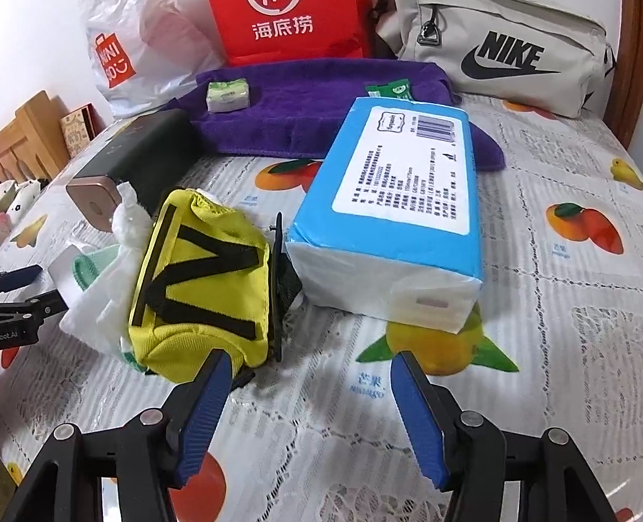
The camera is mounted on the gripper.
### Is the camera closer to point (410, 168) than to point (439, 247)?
No

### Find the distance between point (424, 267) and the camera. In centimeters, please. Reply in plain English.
The camera's distance to point (424, 267) comes out to 12.5 cm.

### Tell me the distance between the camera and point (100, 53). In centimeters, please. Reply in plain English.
From the look of it, point (100, 53) is 35.2 cm from the camera.

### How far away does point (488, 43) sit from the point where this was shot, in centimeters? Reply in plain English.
The distance between the lens and point (488, 43) is 29.3 cm.

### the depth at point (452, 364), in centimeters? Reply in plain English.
The distance between the lens and point (452, 364) is 14.8 cm.

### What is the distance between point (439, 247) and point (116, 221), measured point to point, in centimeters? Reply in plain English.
A string stretched from point (439, 247) to point (116, 221) would measure 16.7 cm.

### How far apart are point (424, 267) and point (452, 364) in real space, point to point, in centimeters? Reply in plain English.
The 3D distance between point (424, 267) and point (452, 364) comes to 6.2 cm.

